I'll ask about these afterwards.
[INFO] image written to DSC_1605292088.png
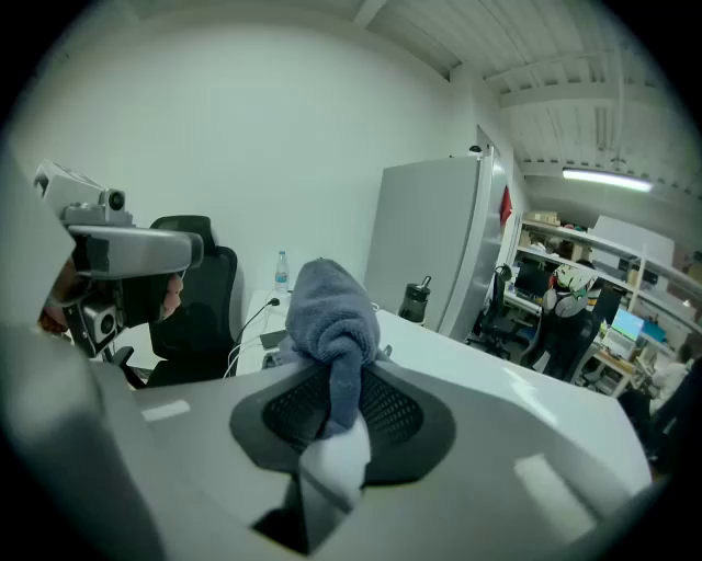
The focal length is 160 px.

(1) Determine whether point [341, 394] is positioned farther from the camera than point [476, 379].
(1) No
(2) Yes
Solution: 1
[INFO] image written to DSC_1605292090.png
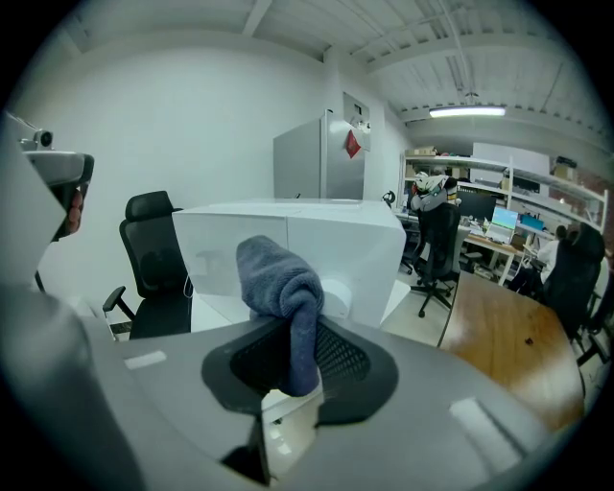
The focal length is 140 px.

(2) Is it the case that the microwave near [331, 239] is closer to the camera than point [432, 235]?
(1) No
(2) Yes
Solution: 2
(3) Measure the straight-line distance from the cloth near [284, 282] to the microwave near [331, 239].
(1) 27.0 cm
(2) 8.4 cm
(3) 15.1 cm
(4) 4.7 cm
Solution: 4
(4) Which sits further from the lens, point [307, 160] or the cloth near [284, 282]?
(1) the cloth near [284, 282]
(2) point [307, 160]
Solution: 2
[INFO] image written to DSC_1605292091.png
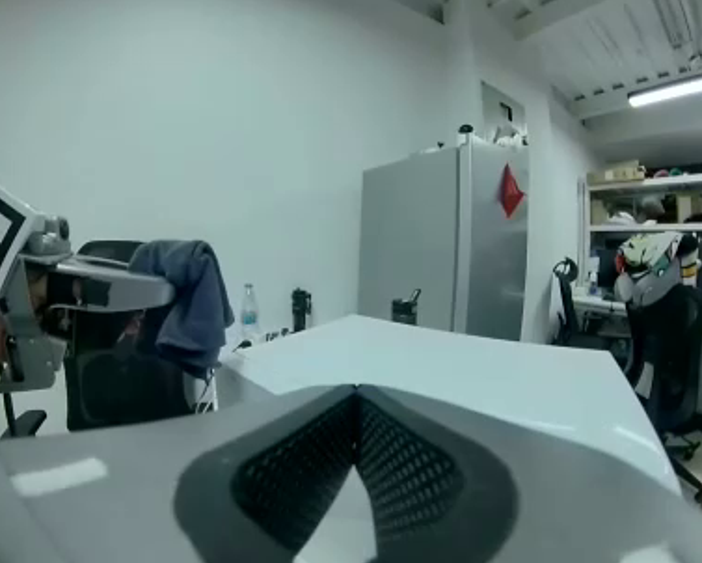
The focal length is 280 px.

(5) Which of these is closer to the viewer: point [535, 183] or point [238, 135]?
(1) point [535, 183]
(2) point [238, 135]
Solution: 2
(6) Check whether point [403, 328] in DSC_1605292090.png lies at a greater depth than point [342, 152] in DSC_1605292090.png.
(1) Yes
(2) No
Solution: 1
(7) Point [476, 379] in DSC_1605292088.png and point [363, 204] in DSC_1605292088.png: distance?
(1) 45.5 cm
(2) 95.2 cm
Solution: 2
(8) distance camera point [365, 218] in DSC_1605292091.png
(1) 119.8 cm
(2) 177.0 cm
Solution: 1
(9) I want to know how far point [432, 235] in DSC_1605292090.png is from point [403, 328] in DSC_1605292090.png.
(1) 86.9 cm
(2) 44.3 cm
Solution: 1
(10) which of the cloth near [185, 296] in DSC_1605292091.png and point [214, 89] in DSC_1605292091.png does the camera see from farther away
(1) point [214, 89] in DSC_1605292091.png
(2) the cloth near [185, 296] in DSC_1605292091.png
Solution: 1
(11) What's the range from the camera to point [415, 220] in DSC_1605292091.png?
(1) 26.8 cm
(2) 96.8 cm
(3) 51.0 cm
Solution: 2
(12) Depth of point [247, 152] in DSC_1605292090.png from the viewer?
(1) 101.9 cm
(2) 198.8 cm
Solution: 1
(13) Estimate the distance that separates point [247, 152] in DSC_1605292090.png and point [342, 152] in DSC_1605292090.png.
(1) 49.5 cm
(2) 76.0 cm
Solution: 2
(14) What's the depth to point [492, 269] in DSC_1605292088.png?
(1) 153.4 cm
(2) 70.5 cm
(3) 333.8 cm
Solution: 2
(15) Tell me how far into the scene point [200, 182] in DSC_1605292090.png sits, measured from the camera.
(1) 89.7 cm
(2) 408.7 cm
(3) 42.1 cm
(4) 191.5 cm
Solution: 1
